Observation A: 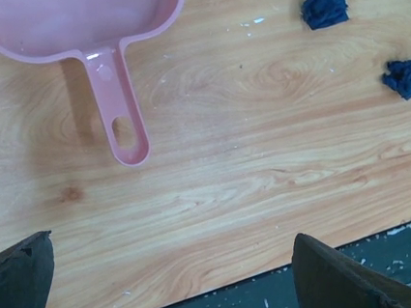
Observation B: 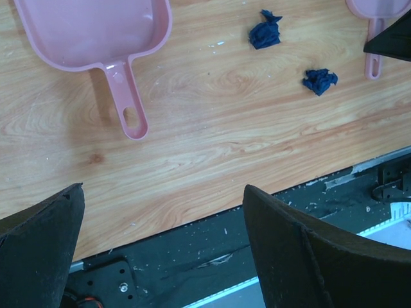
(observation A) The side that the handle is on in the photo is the left.
